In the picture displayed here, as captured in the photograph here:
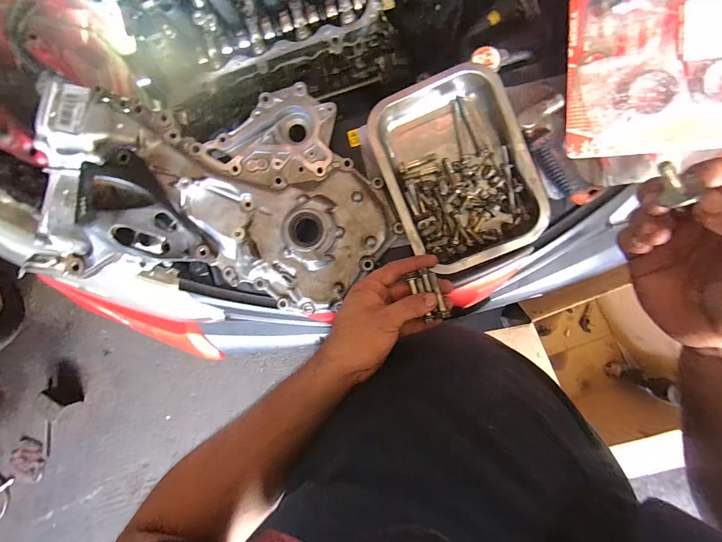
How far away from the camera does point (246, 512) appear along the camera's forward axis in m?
0.277

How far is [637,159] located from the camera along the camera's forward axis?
1.408 feet

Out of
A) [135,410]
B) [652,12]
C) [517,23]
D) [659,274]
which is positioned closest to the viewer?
[659,274]

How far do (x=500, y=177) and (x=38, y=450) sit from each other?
251.3 centimetres

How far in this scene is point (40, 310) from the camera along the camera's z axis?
5.475 ft

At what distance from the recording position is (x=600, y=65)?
420mm

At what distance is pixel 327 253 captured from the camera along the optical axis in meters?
0.448

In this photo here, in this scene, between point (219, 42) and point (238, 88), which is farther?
point (238, 88)

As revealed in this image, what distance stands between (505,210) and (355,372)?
0.326m

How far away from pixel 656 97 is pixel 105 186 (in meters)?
0.717

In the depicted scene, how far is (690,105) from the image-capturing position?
1.302 ft

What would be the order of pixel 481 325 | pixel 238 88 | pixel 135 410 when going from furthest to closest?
pixel 135 410 > pixel 481 325 > pixel 238 88

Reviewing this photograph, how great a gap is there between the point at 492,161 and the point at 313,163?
0.262 m

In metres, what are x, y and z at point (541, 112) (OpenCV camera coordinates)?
(0.246, -0.216, 0.439)

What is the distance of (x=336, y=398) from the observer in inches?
11.19

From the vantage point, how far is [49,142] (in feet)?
1.442

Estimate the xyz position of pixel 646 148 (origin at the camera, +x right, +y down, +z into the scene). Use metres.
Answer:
(0.377, -0.162, 0.425)

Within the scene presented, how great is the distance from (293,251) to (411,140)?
0.792 ft

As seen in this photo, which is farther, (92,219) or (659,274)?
(92,219)

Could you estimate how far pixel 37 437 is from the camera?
164.7cm

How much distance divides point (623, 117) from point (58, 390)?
2342 millimetres

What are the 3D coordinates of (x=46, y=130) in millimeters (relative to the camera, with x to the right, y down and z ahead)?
(-421, -188, 431)

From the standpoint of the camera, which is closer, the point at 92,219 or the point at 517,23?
the point at 92,219
